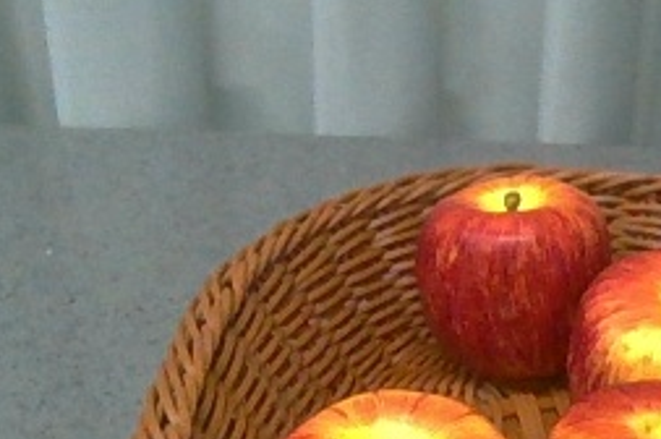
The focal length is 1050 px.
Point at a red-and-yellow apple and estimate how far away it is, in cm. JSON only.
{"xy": [510, 254], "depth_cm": 34.3}
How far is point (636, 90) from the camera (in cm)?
66.6
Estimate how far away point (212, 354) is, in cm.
30.6
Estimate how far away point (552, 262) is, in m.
0.345
